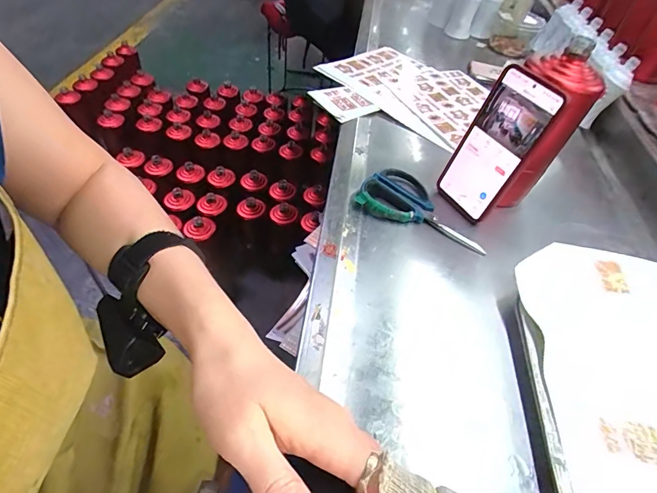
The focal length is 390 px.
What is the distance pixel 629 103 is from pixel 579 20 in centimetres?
33.7

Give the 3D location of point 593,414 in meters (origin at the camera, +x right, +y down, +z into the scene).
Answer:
(0.292, 0.184, 0.435)

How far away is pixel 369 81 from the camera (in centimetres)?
69.7

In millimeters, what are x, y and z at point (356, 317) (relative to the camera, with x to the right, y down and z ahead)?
(27, 69, 379)

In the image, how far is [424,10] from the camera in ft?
3.328

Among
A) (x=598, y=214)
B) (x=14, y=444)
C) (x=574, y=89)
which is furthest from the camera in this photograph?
(x=598, y=214)

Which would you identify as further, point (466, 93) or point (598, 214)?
point (466, 93)

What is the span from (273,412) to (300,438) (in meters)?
0.018

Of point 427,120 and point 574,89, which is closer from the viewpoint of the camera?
point 574,89

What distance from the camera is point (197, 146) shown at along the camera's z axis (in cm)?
127.0

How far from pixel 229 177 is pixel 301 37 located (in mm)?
729

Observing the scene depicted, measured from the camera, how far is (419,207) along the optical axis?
19.31 inches

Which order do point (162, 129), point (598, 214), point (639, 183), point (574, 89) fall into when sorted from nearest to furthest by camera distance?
point (574, 89), point (598, 214), point (639, 183), point (162, 129)

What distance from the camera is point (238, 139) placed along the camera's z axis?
4.141 feet

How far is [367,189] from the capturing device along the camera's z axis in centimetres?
49.0

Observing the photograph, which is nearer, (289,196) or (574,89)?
(574,89)

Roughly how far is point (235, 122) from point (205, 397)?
1.256 metres

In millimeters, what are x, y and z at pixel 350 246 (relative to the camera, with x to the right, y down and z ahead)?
(24, 0, 442)

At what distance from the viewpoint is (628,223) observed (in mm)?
588

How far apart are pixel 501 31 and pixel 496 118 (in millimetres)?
673

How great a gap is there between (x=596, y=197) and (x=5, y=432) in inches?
28.16

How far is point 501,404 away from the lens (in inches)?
13.52

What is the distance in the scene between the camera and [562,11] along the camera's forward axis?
966 millimetres
